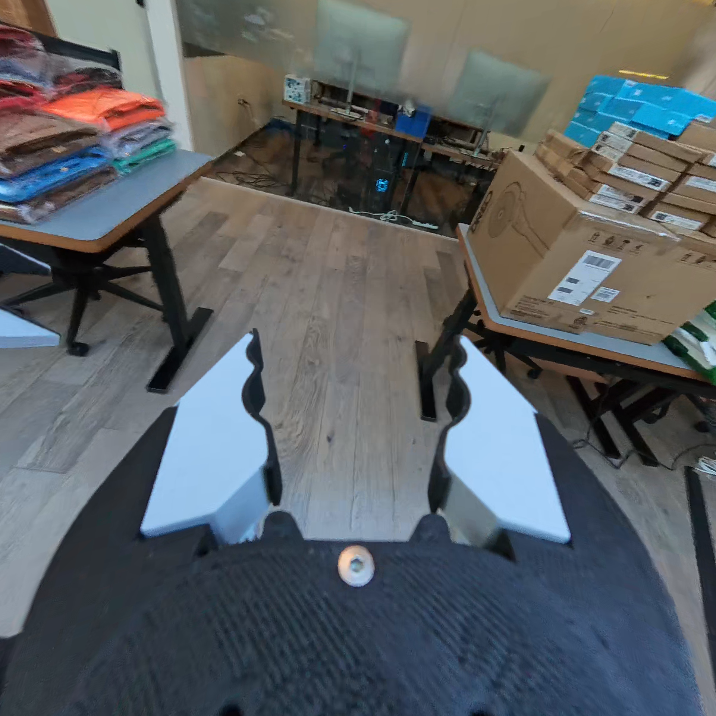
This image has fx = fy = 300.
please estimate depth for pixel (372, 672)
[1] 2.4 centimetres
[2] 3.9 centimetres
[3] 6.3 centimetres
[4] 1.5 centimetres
[2]
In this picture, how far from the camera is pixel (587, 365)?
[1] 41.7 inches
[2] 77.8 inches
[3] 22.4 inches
[1]
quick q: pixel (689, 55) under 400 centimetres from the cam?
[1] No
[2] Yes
[2]
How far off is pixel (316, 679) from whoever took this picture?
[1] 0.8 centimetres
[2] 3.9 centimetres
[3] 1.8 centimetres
[2]
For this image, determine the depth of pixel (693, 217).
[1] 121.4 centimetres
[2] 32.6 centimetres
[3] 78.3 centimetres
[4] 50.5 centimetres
[3]
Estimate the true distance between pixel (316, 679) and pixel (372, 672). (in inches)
0.3 inches
